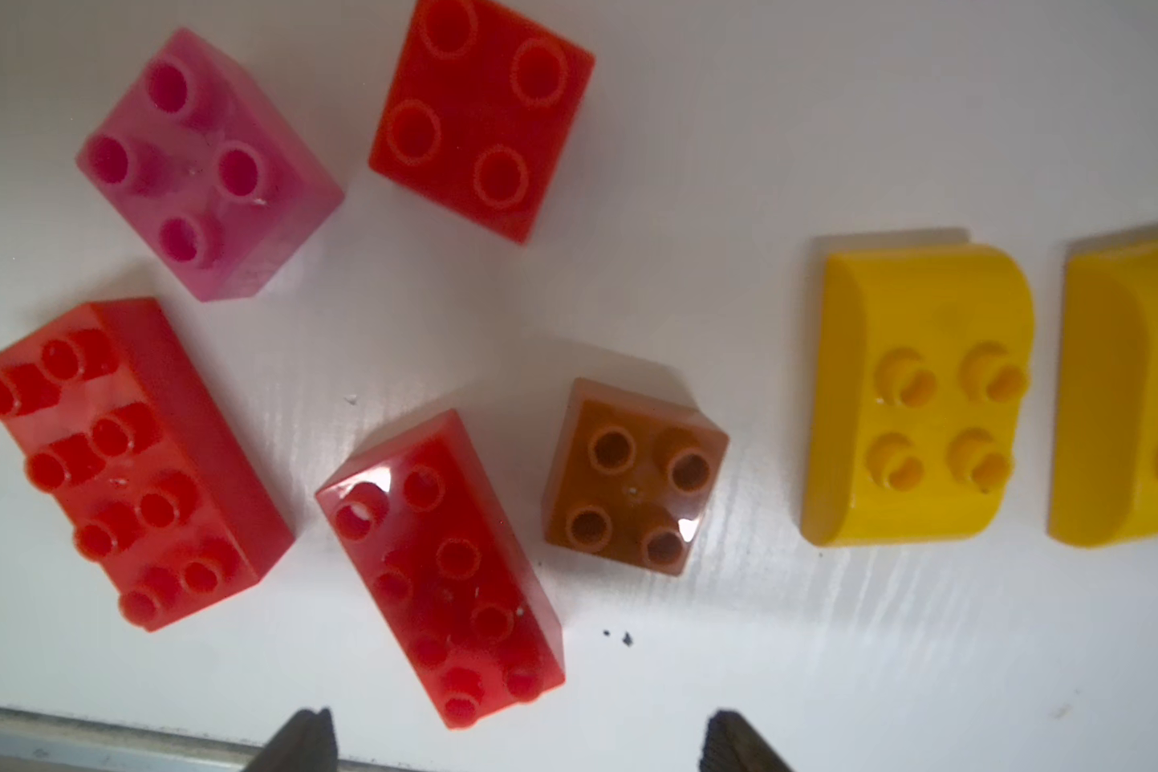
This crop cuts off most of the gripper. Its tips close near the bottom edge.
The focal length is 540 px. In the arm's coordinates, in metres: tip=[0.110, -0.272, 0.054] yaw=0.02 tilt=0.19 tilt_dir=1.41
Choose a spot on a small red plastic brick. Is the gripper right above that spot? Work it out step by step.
Small red plastic brick: pixel (95, 393)
Where the gripper would land: (515, 648)
Offset right in the picture ≈ -0.086 m
Offset up in the picture ≈ 0.052 m
Picture right, in the arm's axes = (cos(yaw), sin(yaw)) = (cos(0.02), sin(0.02)) = (1.000, 0.020)
Picture up, in the arm's axes = (-sin(yaw), cos(yaw)) = (-0.020, 1.000)
Move = offset right × picture right + offset up × picture up = -0.086 × (1.000, 0.020) + 0.052 × (-0.020, 1.000) = (-0.087, 0.050) m
Goal = tip + move = (0.110, -0.272) + (-0.087, 0.050) = (0.023, -0.222) m
Distance to move = √((-0.087)² + 0.050²) = 0.100 m
Lined up (within 0.02 m)? 0.100 ≥ 0.02, so no
